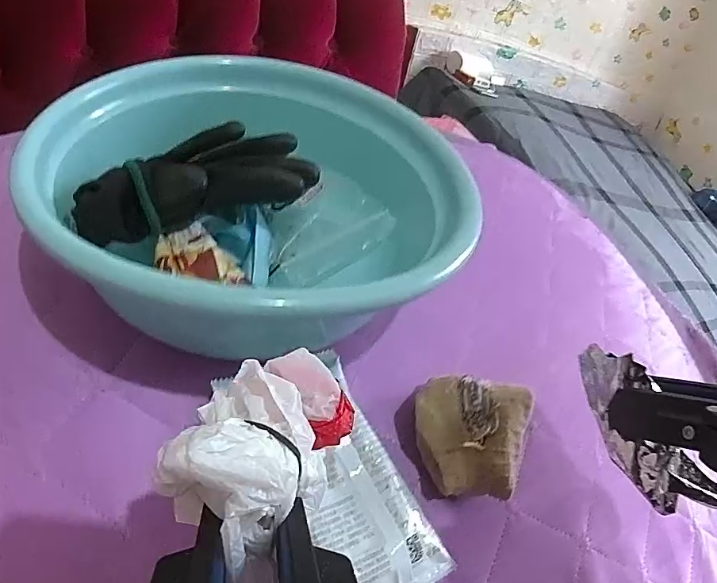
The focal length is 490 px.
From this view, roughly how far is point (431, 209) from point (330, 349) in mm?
100

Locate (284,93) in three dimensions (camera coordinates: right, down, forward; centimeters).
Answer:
(-4.6, -14.4, 32.8)

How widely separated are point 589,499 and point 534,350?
10.9cm

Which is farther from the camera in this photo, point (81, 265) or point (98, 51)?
point (98, 51)

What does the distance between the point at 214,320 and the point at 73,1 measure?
81.0 centimetres

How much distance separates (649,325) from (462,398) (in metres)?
0.263

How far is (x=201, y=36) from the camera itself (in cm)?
79.5

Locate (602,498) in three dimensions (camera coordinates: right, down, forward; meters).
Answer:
(0.155, 0.114, 0.251)

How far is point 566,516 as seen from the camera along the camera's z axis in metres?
0.235

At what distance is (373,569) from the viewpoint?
178 mm

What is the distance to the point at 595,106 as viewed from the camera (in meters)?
1.496

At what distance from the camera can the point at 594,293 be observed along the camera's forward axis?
38.0 centimetres

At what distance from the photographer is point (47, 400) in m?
0.192

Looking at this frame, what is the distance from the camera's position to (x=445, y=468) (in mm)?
213

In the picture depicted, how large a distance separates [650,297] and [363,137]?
0.994ft

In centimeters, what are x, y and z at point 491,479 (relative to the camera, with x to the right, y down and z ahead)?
(6.4, 8.2, 20.8)

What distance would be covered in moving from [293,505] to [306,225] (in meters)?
0.198

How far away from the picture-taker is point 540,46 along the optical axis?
1270 millimetres

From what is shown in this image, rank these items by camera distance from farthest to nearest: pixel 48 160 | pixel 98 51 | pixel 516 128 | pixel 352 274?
pixel 516 128, pixel 98 51, pixel 352 274, pixel 48 160

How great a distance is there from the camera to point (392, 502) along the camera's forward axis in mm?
198

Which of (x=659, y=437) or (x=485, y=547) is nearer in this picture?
(x=659, y=437)

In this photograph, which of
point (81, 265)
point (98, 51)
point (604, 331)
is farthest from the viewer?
point (98, 51)

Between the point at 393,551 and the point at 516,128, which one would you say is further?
the point at 516,128
